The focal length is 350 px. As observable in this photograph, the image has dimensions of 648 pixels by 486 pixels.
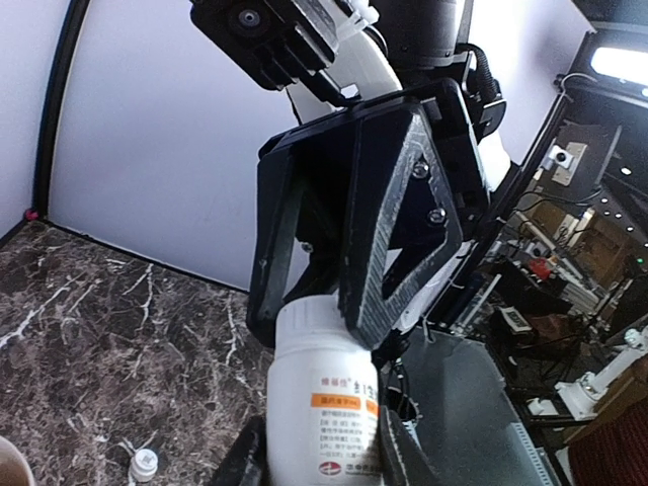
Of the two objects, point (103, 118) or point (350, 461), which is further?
point (103, 118)

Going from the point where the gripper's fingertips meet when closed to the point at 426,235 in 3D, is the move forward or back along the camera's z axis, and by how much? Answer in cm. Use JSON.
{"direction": "forward", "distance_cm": 5.0}

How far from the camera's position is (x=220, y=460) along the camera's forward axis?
38.3cm

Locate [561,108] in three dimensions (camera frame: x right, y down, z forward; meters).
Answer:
(0.598, -0.330, 0.655)

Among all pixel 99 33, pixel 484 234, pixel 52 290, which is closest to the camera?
pixel 52 290

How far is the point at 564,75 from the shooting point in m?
0.61

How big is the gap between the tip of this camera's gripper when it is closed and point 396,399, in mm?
612

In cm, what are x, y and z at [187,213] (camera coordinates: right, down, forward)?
(-27.6, -6.8, 71.5)

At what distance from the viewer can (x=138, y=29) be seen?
0.52 m

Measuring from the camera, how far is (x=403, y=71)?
19.4 centimetres

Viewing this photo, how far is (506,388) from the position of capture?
2.667 feet

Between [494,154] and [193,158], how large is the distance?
1.804 ft

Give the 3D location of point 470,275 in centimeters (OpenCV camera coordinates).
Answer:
(41.0, 8.3, 85.7)

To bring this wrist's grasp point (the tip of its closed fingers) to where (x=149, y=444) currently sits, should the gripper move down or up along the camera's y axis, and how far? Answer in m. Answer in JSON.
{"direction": "down", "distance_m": 0.198}

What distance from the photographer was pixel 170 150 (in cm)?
64.5

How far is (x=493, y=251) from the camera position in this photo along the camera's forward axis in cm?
84.4

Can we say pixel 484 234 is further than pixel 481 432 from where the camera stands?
Yes

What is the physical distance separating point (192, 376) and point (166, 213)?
1.245ft

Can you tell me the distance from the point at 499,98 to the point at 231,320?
0.56 metres

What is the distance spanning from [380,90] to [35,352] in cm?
52.3

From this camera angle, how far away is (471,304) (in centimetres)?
91.5

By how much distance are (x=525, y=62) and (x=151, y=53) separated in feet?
2.57

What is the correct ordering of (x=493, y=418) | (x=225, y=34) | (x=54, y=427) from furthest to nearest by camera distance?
(x=493, y=418) > (x=54, y=427) > (x=225, y=34)

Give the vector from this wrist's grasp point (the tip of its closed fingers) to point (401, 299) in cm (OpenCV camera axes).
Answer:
(2.7, -3.6, 2.2)

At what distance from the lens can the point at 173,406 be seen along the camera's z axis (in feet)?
1.38

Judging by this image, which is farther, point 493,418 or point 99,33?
point 493,418

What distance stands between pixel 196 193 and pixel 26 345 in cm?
45.0
